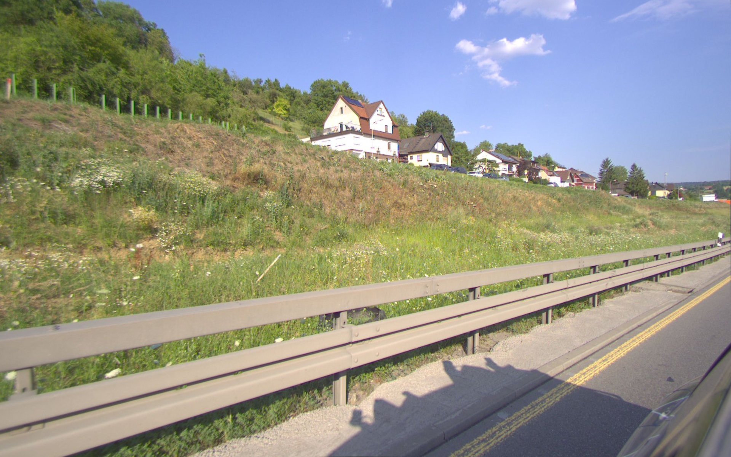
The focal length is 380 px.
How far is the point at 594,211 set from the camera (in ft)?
176

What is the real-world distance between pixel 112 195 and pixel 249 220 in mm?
3582

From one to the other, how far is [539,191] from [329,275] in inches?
2049

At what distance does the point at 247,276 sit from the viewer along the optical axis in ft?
23.6

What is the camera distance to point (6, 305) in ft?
14.5

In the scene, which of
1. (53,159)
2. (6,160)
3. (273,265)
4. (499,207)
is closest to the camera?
(273,265)

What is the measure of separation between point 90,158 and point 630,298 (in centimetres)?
1404

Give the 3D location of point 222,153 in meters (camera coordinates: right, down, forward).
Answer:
(-5.66, -2.81, 15.55)

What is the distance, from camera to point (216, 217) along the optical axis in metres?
11.4

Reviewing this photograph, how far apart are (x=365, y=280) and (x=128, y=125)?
11666 mm

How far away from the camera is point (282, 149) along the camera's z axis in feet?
64.6

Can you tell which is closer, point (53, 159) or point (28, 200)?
point (28, 200)

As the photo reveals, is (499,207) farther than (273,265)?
Yes

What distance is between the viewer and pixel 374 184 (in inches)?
854

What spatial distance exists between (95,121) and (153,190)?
6.23 m

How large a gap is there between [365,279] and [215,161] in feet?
34.3

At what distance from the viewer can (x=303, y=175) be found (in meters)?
17.9

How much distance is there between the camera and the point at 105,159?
36.0 ft

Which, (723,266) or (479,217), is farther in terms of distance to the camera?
(479,217)

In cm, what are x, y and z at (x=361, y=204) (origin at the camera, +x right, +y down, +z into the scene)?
(5, -93, 1829)

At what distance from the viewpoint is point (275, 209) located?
43.0 feet

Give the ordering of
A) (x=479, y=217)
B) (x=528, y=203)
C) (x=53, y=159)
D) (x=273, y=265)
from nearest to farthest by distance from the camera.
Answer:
1. (x=273, y=265)
2. (x=53, y=159)
3. (x=479, y=217)
4. (x=528, y=203)

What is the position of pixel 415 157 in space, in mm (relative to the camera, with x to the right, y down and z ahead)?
(10910, -12856, 75598)
